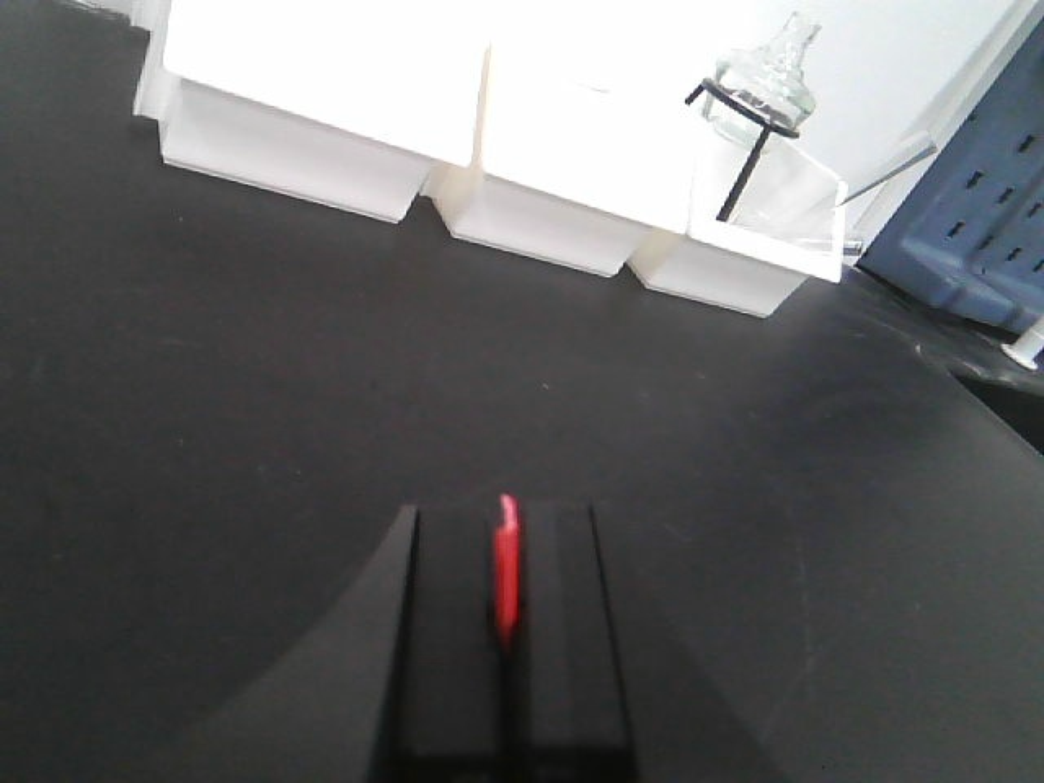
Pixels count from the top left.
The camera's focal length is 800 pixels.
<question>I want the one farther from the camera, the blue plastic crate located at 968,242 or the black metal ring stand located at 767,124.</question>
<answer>blue plastic crate</answer>
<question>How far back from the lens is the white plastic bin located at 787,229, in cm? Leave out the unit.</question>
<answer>62.5</answer>
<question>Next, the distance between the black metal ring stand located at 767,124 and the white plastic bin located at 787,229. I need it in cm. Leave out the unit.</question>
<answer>10.1</answer>
